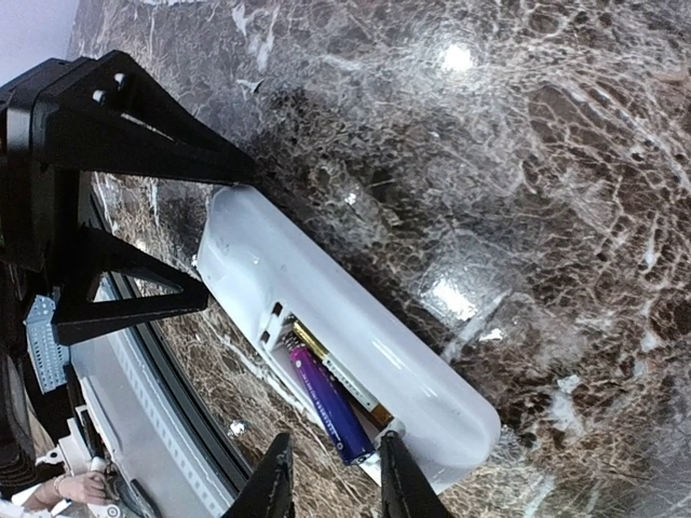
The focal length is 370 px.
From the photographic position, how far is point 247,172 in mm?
130

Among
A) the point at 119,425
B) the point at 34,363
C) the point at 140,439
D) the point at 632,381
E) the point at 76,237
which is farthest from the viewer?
the point at 34,363

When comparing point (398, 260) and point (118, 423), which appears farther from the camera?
point (118, 423)

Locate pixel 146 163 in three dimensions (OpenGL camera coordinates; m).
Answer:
(-0.059, 0.030, -0.103)

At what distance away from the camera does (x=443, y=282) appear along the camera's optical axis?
4.01 inches

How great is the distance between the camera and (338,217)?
12.2cm

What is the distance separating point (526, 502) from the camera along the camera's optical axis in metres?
0.091

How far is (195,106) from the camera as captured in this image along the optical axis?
0.167m

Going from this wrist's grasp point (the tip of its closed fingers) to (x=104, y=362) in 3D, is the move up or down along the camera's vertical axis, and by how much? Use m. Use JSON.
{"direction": "down", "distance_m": 0.072}

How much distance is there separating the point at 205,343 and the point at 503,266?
164 millimetres

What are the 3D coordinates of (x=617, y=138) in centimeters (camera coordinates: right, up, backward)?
(6.5, 2.8, -6.6)

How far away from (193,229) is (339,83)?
111mm

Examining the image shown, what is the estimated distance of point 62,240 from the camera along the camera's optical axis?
14.6 cm

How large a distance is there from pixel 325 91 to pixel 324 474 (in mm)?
159

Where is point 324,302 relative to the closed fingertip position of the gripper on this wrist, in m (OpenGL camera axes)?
(-0.004, 0.039, -0.015)

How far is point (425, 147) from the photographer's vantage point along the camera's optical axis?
0.322 feet

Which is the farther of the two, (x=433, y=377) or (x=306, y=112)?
(x=306, y=112)

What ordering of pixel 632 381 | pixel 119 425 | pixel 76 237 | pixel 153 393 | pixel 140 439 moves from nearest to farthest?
pixel 632 381 < pixel 76 237 < pixel 153 393 < pixel 140 439 < pixel 119 425

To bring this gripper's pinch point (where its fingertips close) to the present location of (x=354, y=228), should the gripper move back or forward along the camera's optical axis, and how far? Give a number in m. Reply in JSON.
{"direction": "forward", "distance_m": 0.025}

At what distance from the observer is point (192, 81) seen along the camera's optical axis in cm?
16.7

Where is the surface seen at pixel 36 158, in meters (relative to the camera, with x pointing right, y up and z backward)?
(-0.088, 0.030, -0.081)

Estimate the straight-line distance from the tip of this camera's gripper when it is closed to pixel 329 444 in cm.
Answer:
5.8

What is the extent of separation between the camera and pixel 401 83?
0.324 ft

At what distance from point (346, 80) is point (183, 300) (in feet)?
0.401

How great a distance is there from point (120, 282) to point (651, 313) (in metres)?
0.338

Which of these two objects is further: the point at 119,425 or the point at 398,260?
the point at 119,425

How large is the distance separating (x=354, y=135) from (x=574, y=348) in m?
0.089
